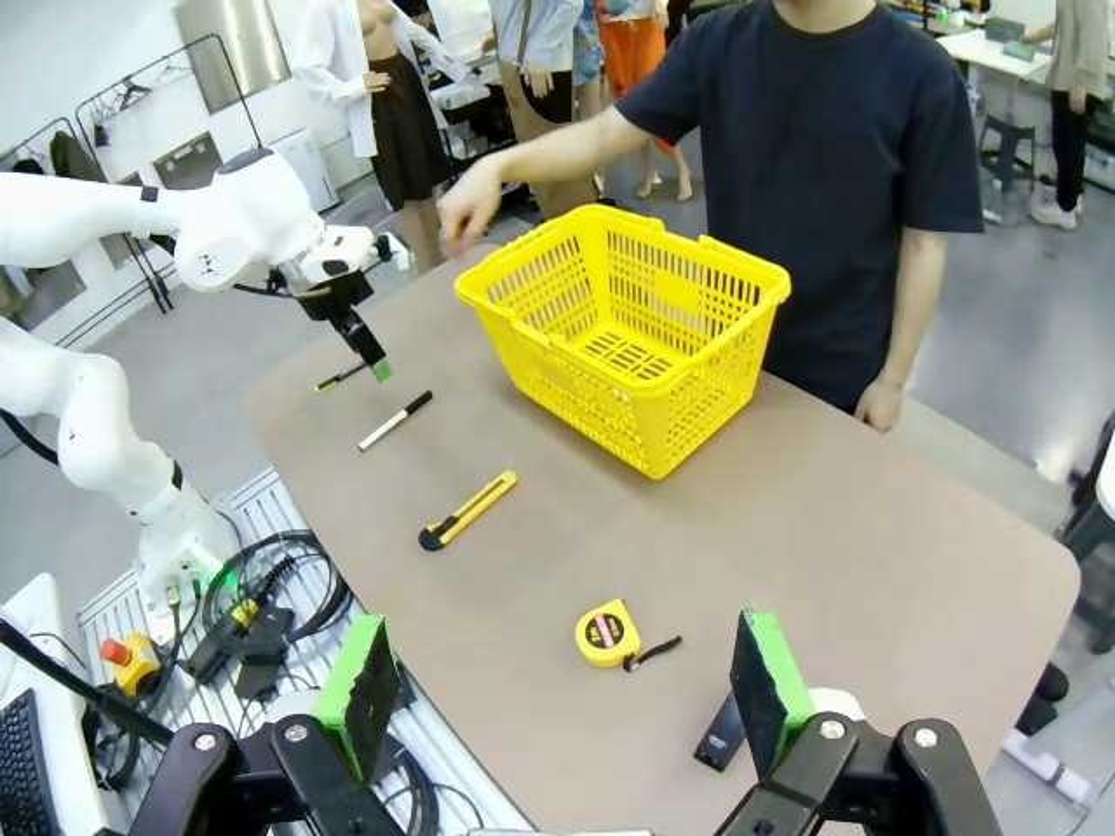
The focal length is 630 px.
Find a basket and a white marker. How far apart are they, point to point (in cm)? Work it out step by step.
Basket: at (624, 323), depth ≈ 93.6 cm
White marker: at (424, 399), depth ≈ 92.2 cm
Offset across the image ≈ 31.9 cm
Depth offset = 93.6 - 92.2 = 1.4 cm
Distance = sqrt(offset across the image^2 + depth offset^2) = sqrt(31.9^2 + 1.4^2) = 31.9 cm
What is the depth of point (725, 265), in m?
0.721
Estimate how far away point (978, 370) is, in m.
1.989
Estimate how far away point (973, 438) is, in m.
1.796
